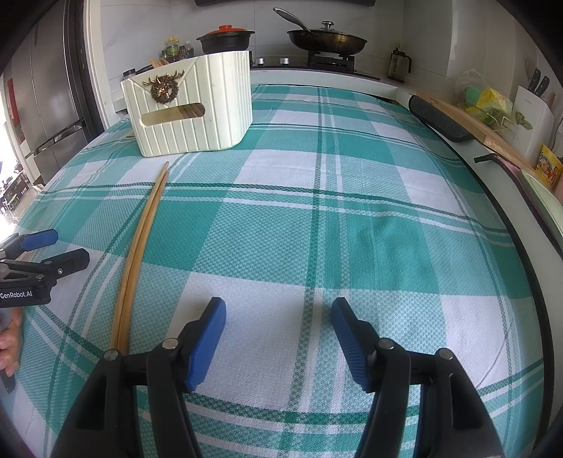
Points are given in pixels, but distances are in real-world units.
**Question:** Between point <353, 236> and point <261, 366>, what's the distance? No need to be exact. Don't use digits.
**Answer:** eleven centimetres

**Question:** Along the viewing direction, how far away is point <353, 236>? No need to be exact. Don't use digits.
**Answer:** fifteen centimetres

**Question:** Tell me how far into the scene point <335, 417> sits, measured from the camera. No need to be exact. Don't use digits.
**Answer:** eight centimetres

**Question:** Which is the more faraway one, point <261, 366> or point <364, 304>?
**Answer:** point <364, 304>

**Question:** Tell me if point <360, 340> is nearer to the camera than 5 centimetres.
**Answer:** no

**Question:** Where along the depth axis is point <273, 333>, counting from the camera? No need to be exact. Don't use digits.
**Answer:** eleven centimetres

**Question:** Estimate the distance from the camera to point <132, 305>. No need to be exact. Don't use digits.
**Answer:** twelve centimetres

